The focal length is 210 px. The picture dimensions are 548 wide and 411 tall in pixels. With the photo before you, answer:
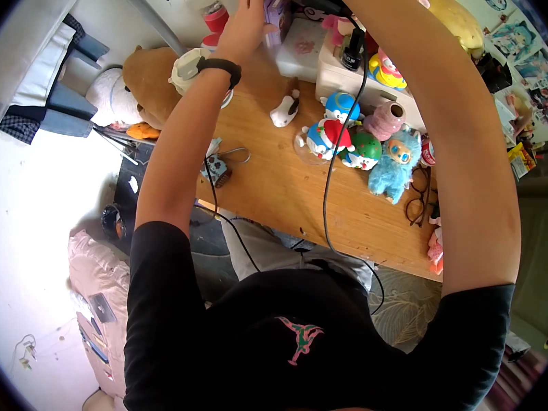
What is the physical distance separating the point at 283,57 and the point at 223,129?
0.214 m

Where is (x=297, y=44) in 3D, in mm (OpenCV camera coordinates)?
(52, -347, 356)

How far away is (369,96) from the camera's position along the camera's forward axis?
1.036ft

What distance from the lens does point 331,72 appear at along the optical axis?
28.7 centimetres

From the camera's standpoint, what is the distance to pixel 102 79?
0.671 metres

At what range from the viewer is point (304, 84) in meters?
0.413

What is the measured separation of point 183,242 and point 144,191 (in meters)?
0.081

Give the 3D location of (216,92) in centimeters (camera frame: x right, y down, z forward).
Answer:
(-8.4, -16.5, 27.1)

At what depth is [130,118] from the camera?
2.887 ft

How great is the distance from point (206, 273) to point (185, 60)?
1.218 m

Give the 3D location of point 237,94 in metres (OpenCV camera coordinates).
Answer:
(-0.086, -0.261, 0.446)

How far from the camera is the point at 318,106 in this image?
0.427 meters

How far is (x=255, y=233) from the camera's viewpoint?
2.184 feet

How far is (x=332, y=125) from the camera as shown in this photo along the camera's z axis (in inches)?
12.29

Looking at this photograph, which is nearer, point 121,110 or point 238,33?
point 238,33

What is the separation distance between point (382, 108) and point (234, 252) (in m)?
0.563

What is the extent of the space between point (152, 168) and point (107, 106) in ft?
3.269

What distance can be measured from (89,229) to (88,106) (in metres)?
0.841

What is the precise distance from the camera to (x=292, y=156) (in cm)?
43.6
